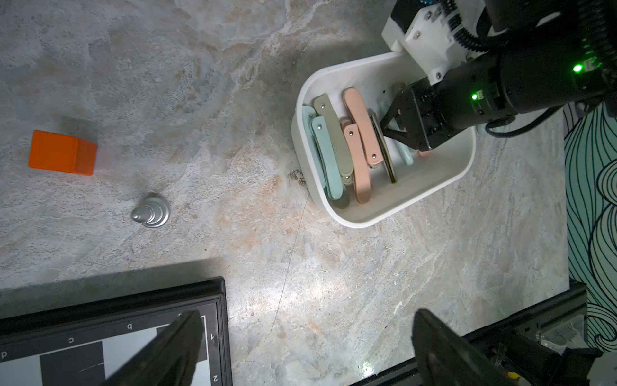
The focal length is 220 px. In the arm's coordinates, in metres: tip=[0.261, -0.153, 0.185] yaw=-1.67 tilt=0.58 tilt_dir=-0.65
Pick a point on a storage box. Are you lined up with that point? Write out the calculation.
Storage box: at (367, 217)
Spot straight below the gripper: (256, 244)
Gap right in the picture ≈ 0.117 m
Gap up in the picture ≈ 0.031 m
Picture right, in the arm's axes = (cos(yaw), sin(yaw)) = (cos(-1.67), sin(-1.67)) = (-0.099, -0.995)
Picture up, in the arm's axes = (-sin(yaw), cos(yaw)) = (0.995, -0.099)
Move = gap right * picture right + gap up * picture up = 0.117 * (-0.099, -0.995) + 0.031 * (0.995, -0.099) = (0.019, -0.119) m
Goal = tip + move = (0.261, -0.153) + (0.019, -0.119) = (0.280, -0.272) m
Distance to move = sqrt(0.019^2 + (-0.119)^2) = 0.121 m
Lined up (within 0.02 m)? 0.121 >= 0.02, so no
